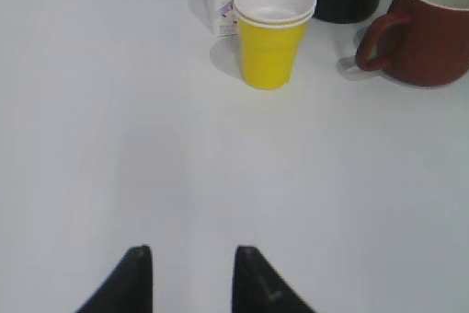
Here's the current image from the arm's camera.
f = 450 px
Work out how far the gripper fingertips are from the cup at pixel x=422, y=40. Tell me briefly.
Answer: It's 38.1 cm.
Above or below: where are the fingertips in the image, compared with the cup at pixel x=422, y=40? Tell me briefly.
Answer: The fingertips appear below the cup at pixel x=422, y=40 in the image.
